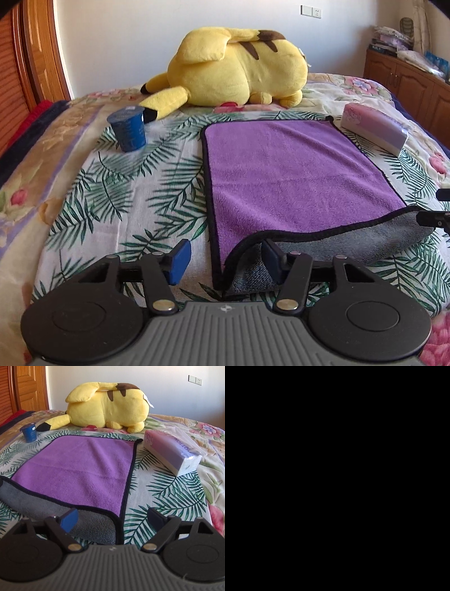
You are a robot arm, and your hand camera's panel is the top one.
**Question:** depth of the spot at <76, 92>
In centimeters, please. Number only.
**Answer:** 122.5

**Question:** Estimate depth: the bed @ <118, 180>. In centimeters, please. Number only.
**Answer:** 27.8

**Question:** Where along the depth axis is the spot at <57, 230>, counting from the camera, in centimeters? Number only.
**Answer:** 20.8

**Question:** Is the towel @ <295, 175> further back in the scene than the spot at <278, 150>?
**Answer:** no

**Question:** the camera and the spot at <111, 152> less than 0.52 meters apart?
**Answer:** yes

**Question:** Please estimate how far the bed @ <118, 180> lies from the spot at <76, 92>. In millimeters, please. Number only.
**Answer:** 1650

